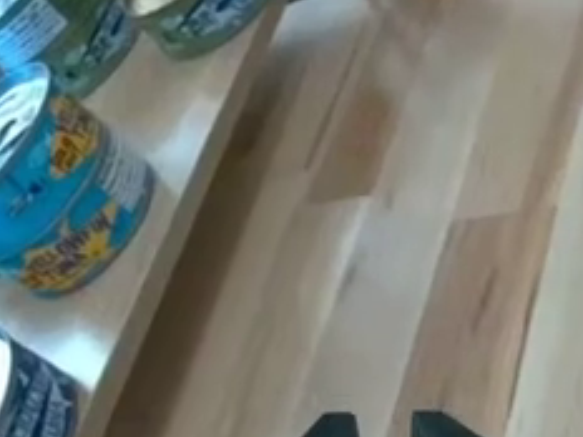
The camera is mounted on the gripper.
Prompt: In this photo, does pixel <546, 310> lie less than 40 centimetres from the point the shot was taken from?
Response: yes

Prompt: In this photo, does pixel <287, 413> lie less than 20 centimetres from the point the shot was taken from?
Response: no

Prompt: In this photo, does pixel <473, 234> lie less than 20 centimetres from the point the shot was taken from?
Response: no

